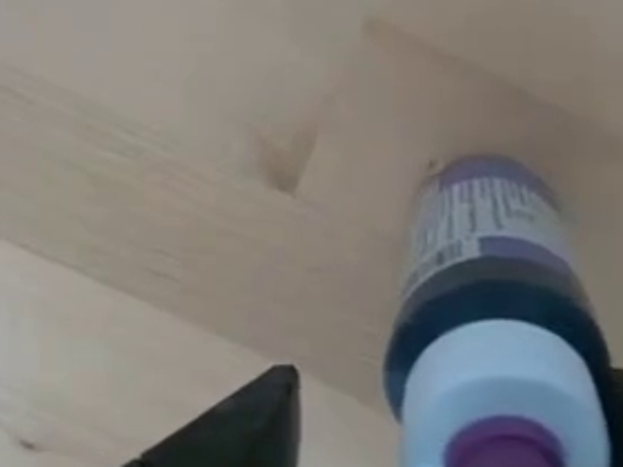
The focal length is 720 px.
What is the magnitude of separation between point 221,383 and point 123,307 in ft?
0.110

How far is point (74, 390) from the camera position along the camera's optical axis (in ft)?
0.706

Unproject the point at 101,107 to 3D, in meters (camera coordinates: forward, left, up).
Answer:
(0.185, 0.050, 0.030)

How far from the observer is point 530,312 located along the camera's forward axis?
0.096 m

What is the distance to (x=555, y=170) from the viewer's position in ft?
0.535

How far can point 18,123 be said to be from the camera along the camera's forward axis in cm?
19.1

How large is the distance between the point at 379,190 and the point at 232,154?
0.037 metres

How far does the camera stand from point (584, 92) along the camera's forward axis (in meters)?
0.157

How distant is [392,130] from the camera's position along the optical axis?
169 mm

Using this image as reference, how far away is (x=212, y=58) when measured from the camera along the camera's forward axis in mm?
174

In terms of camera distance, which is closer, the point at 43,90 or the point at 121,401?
the point at 43,90

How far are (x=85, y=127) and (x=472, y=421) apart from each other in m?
0.135

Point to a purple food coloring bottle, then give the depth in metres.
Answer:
[495, 319], 0.096 metres

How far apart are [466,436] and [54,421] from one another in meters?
0.168

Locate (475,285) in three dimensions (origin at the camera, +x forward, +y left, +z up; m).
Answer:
(0.100, -0.023, -0.007)

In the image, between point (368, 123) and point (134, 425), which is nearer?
point (368, 123)

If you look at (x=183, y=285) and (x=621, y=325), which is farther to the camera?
(x=183, y=285)

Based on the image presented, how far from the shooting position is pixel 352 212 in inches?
7.02
